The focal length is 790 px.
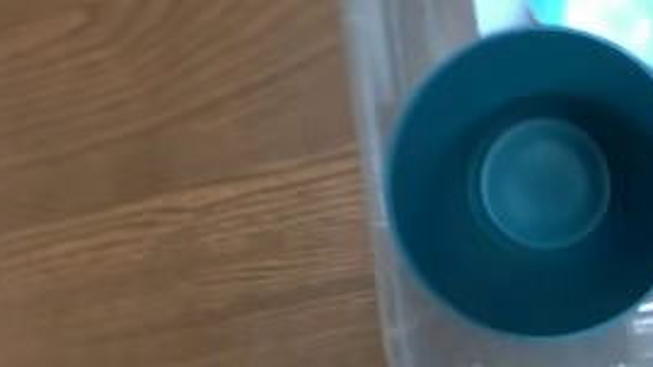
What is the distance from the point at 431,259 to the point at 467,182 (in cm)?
4.3

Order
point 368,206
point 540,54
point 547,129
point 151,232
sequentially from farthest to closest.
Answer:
point 151,232, point 368,206, point 547,129, point 540,54

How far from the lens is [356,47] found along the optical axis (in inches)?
16.91

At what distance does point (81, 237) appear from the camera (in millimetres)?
498

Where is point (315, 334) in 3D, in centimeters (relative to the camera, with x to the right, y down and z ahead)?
(-0.4, 8.5, 45.5)

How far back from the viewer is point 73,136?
0.499 metres

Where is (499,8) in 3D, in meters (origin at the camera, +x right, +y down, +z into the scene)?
(0.095, -0.096, 0.418)

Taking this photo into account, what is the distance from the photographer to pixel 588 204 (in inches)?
11.13

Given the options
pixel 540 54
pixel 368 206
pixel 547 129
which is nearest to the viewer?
pixel 540 54

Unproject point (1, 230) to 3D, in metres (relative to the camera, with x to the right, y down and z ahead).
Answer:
(-0.193, 0.028, 0.515)

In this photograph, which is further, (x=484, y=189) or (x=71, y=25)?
(x=71, y=25)

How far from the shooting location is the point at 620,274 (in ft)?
0.782

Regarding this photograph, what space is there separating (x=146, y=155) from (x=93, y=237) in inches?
2.32

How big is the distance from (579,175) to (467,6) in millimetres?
169

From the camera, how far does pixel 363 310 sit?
0.446 metres

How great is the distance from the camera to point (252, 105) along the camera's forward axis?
1.525 feet

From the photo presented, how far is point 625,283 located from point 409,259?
68 millimetres

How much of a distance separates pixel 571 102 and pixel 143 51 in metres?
0.297

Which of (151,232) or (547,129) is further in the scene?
(151,232)

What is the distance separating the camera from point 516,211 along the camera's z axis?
29.3 cm

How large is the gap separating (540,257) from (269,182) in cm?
21.1

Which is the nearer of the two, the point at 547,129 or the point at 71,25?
the point at 547,129

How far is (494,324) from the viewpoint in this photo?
9.51 inches
